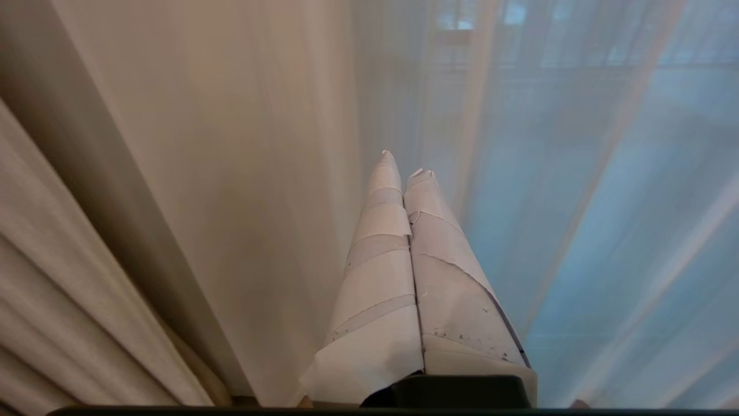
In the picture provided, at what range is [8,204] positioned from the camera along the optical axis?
17.62 inches

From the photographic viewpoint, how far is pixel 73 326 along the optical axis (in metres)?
0.58

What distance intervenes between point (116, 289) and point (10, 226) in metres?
0.16

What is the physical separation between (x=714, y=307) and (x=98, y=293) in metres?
1.18

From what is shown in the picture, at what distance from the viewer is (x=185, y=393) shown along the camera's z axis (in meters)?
0.76

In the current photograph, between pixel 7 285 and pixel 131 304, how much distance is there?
0.496ft

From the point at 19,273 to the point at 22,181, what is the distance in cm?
13.6

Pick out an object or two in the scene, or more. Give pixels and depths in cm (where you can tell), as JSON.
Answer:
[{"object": "drape", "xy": [70, 300], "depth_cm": 56.4}, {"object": "sheer", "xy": [519, 174]}]

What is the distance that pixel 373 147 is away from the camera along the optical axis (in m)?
0.58

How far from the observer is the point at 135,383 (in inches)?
27.21

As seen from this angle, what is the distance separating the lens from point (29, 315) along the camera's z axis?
0.53 m

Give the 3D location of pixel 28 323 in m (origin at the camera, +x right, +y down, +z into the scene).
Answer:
(-0.498, 0.160, 0.540)

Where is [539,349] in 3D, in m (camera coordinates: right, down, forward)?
(0.428, 0.347, 0.945)

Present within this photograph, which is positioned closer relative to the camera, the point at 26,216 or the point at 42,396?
the point at 26,216

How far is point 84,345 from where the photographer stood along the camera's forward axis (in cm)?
59.9

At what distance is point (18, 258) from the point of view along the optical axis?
1.601 feet
